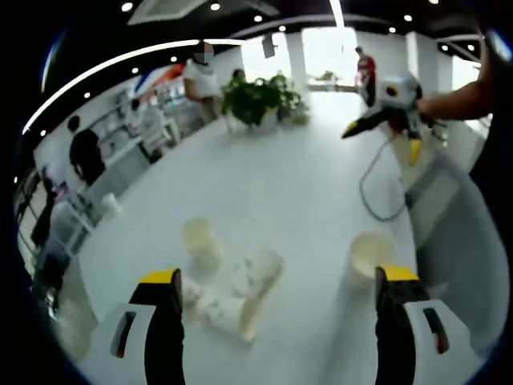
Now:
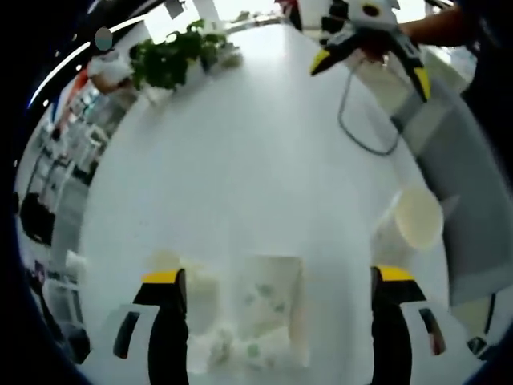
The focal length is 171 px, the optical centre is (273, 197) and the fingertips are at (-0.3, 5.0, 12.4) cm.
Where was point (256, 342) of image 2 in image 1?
[221, 298]
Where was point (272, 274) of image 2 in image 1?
[258, 256]
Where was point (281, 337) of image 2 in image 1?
[240, 301]
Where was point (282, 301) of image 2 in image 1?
[255, 278]
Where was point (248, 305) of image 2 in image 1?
[232, 272]
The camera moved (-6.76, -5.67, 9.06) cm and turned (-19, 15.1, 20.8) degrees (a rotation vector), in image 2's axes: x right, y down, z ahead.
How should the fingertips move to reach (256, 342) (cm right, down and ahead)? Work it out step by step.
Same point in image 1: (221, 298)
Lens distortion: too large to triangulate
Depth ≈ 13.8 cm
Right of the camera ≈ -1.9 cm
Down from the camera ≈ 16.2 cm
From the fingertips = (right, down, depth) - fingertips = (-1.9, 16.2, 13.8) - (-0.3, 5.0, 12.4) = (-1.6, 11.2, 1.4) cm
Between the fingers? no
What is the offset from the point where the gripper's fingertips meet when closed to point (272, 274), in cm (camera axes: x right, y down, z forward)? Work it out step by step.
Same point in image 1: (258, 256)
Lens distortion: small
Without the rotation = (258, 256) rotated by (19, -15.1, -20.8) degrees = (225, 209)
Shift in y = 209 - 274 = -65 px
Pixels from centre = 209 - 197 = 12 px
Depth = (focal length × move down - pixels from centre × move ahead) / shift = (171 × (-5.67) - 12 × 9.06) / (-65) = (-969.57 - 108.72) / (-65) = -1078.29 / (-65) = 16.6 cm
Right of the camera ≈ -0.2 cm
Down from the camera ≈ 8.1 cm
From the fingertips = (right, down, depth) - fingertips = (-0.2, 8.1, 16.6) - (-0.3, 5.0, 12.4) = (0.1, 3.1, 4.2) cm
Between the fingers? no
